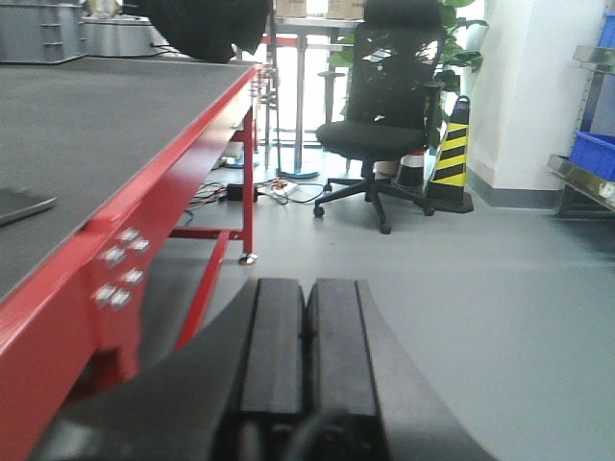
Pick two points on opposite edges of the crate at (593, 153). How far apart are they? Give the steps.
Real span ≈ 16.5 cm
Edges: (592, 171), (596, 134)
Span in pixels = √((596 - 592)² + (171 - 134)²) = 37 px
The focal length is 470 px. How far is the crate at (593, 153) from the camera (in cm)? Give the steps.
Depth = focal length · real span / span in pixels = 470 · 16.5 / 37 = 209.6 cm
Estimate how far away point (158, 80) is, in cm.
105.1
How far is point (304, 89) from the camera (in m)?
2.941
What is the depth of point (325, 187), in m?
2.798
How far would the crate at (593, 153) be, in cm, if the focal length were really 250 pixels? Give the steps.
Depth = focal length · real span / span in pixels = 250 · 16.5 / 37 = 111.5 cm
